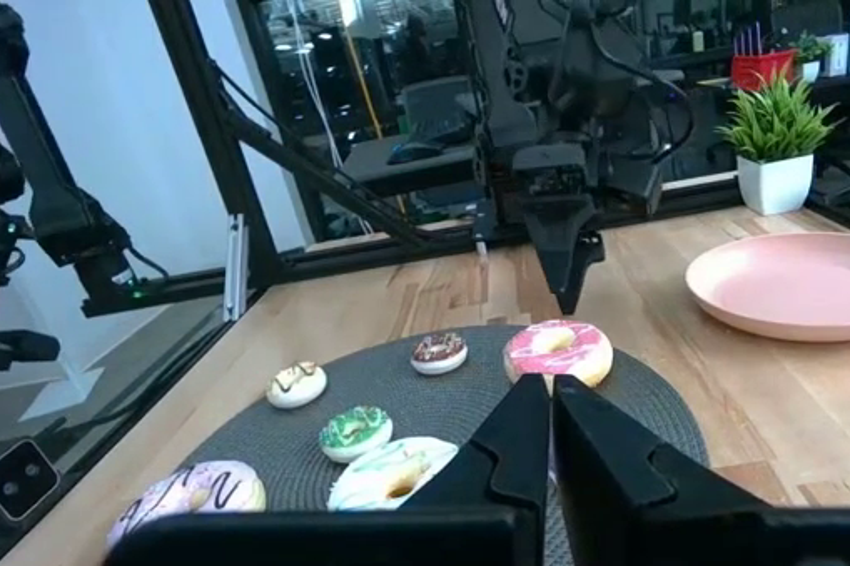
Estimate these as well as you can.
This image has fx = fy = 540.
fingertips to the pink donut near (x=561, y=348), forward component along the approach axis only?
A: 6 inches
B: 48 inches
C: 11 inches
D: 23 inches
C
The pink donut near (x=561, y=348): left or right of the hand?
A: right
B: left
A
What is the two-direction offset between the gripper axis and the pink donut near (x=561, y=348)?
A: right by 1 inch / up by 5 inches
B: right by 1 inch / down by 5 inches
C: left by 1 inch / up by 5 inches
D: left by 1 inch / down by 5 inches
B
